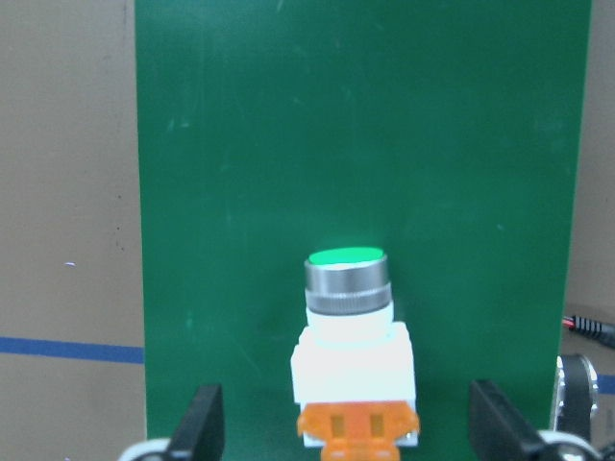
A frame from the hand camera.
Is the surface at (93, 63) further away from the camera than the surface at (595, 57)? yep
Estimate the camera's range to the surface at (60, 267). 24.9 cm
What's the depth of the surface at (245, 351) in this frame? 16.2 cm
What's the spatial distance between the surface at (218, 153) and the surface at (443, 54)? 8.0 cm
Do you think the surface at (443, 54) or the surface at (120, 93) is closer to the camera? the surface at (443, 54)
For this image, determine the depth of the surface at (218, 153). 15.3 cm
